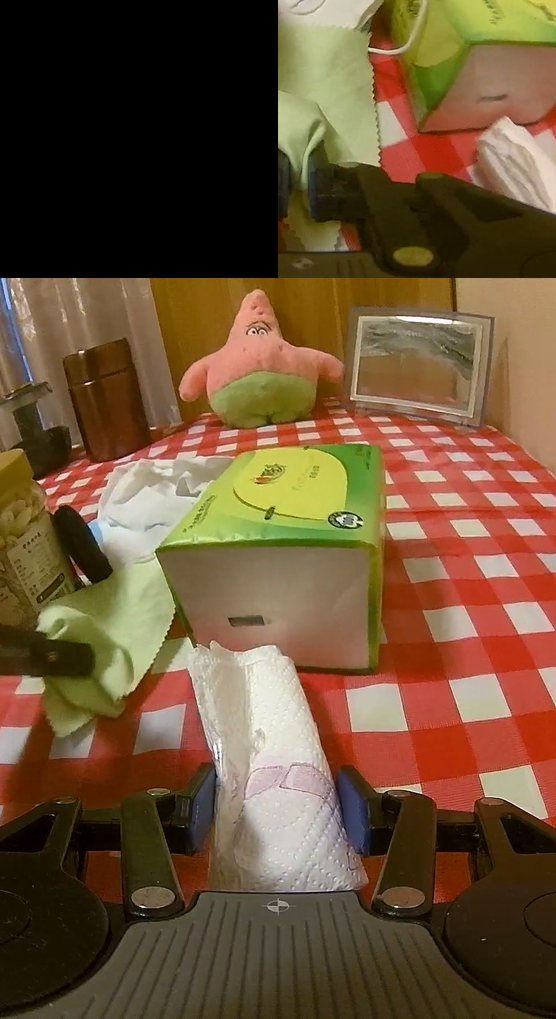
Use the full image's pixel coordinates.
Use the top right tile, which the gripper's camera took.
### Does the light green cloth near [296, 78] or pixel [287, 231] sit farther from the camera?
the light green cloth near [296, 78]

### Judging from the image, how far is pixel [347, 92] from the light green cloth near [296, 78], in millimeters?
27 mm

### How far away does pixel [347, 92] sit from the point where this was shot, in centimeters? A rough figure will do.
19 cm

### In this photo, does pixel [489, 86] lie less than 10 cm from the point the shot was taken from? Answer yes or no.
no

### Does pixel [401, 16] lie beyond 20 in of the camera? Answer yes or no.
no

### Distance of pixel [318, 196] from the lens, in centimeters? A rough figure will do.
10 cm

